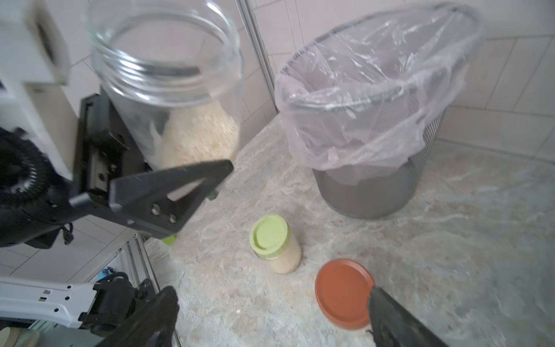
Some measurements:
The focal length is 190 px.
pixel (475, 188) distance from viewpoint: 384 mm
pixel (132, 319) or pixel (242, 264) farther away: pixel (242, 264)
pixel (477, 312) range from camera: 286 mm
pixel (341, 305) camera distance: 260 mm
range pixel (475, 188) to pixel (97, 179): 588 mm
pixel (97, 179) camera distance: 143 mm
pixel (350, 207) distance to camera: 423 mm
